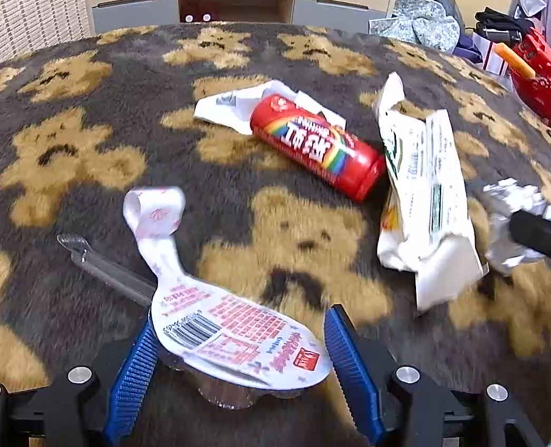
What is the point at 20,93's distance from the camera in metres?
0.25

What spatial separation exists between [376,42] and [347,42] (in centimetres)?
5.9

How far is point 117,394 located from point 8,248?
14.1cm

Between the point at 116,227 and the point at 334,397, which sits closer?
the point at 334,397

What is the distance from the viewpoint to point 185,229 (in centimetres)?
16.6

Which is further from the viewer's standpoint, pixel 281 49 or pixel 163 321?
pixel 281 49

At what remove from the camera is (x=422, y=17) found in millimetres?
1262

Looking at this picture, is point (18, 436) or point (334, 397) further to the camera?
point (334, 397)

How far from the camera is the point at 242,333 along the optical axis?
0.10 meters

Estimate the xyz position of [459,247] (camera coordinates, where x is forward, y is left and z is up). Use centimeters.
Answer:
(13.5, -8.7, -1.1)

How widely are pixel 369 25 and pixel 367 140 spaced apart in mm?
1437

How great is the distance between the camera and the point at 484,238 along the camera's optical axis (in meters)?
0.19

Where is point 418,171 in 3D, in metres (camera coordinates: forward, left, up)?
(0.171, -0.082, 0.030)

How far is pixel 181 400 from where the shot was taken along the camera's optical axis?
11.3 cm

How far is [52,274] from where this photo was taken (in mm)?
137

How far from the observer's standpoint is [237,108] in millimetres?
224

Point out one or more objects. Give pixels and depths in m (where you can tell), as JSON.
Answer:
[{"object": "clear spoon", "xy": [107, 264]}, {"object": "white wrapper", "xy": [229, 103], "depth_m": 0.225}, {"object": "long white-green bag", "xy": [424, 196], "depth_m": 0.164}, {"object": "clear plastic cup", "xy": [239, 398]}, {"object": "red tube", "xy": [316, 149], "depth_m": 0.192}]

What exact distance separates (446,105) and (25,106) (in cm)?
44.6
